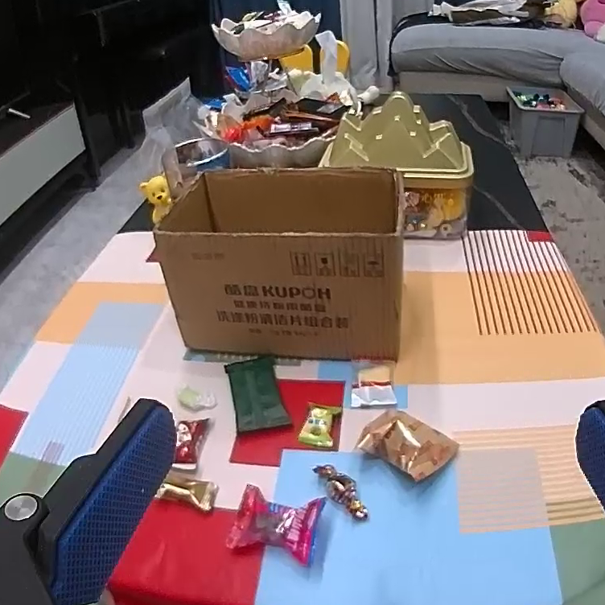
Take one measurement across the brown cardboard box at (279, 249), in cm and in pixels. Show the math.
Actual span ≈ 21.0 cm
Edge pixels: (279, 170), (279, 355)
Apparent span = 355 − 170 = 185 px
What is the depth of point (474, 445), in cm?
42.0
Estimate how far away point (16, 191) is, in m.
1.374
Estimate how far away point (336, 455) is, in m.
0.416
